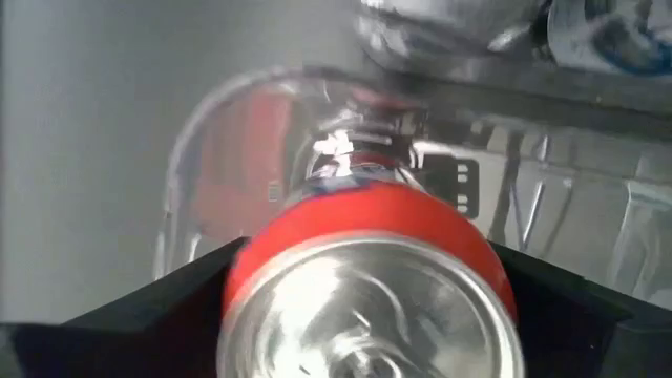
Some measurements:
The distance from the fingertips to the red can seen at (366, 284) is 5 centimeters.
